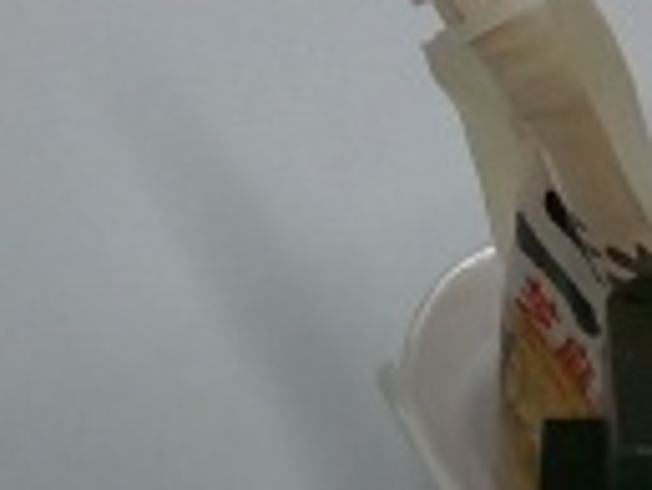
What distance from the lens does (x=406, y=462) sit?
23.9cm

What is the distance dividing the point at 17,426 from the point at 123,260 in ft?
0.14

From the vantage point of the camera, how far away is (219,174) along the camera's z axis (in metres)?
0.27

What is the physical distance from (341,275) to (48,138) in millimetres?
75

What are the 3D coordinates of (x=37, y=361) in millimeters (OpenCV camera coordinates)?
(-59, 25, 257)

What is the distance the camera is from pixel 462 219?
258 millimetres

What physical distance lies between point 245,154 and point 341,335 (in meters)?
0.05

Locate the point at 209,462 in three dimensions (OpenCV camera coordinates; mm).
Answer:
(-23, 46, 245)

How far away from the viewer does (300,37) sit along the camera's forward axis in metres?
0.28

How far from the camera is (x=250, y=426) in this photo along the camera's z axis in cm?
24.6

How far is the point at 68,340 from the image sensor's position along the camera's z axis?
25.8 centimetres

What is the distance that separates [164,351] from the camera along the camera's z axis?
10.04 inches

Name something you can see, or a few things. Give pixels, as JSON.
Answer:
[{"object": "spouted pouch", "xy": [543, 159]}]

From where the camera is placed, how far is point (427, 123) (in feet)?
0.88
